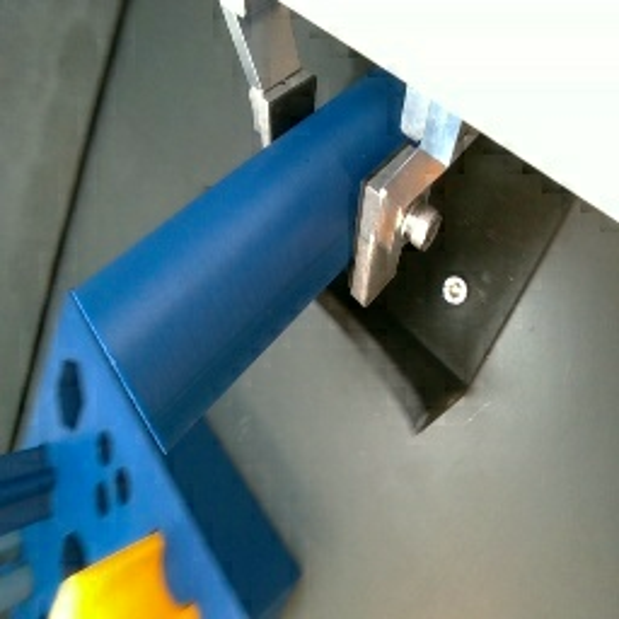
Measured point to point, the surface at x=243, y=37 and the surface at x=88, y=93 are 30.3 cm apart.
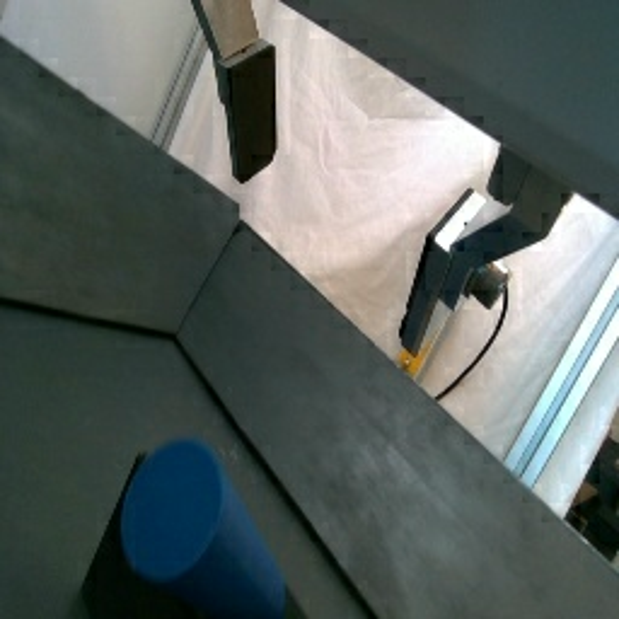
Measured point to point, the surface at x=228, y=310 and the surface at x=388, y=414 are 25.4 cm apart.
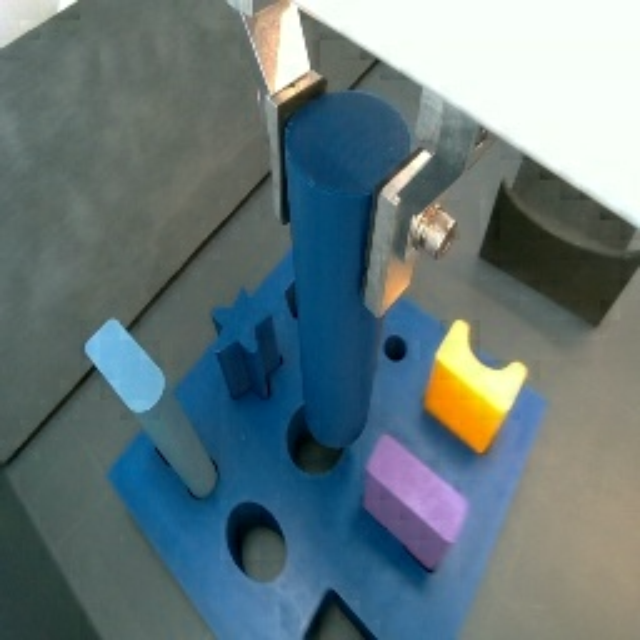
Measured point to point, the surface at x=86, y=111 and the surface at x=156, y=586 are 32.8 cm apart.
